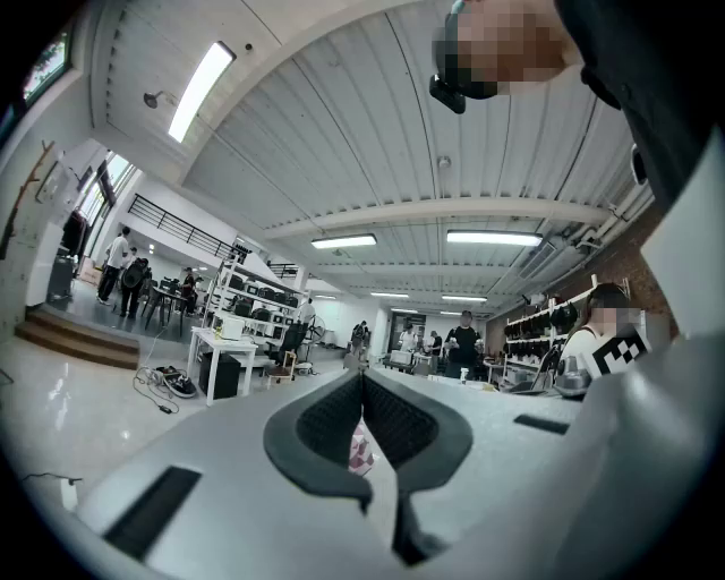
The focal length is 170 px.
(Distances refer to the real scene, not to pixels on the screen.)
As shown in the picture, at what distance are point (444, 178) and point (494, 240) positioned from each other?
3.283ft

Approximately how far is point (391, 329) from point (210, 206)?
6046mm

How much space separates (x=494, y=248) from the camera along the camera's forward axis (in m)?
2.584

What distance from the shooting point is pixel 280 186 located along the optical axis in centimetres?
208.0

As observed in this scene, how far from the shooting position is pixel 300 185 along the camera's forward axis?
6.720ft

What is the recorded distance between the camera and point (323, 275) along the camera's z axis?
513.4cm

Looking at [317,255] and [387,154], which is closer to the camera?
[387,154]

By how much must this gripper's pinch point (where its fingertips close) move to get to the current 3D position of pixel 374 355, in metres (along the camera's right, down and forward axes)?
(0.426, 2.249, 5.448)

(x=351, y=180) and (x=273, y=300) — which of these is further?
(x=273, y=300)

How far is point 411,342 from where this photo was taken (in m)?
4.245

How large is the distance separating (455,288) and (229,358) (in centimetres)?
557.5

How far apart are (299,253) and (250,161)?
9.288 ft

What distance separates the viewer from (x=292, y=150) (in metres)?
1.509

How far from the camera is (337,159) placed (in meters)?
1.604

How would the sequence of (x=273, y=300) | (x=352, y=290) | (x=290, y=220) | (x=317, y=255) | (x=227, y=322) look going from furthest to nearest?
(x=352, y=290)
(x=317, y=255)
(x=273, y=300)
(x=290, y=220)
(x=227, y=322)

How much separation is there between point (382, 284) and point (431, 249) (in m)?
2.535

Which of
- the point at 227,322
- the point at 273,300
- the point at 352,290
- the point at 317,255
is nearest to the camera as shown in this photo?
the point at 227,322

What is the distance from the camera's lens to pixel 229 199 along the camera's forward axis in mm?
2386

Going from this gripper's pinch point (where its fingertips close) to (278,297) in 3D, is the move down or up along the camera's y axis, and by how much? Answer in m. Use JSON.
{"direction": "down", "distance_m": 0.154}

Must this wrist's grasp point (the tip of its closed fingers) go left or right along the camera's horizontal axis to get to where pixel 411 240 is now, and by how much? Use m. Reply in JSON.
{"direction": "right", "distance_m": 0.903}

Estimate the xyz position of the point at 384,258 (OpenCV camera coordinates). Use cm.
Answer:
(53.3, -66.8, 390.2)

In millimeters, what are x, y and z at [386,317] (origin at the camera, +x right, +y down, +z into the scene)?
(901, 1082, 5995)

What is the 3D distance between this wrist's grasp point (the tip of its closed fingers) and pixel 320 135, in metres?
2.025

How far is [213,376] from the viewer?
1.401 metres

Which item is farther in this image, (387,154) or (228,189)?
(228,189)

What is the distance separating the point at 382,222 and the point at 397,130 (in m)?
1.471

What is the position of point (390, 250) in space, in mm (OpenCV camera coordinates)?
(600, -769, 3500)
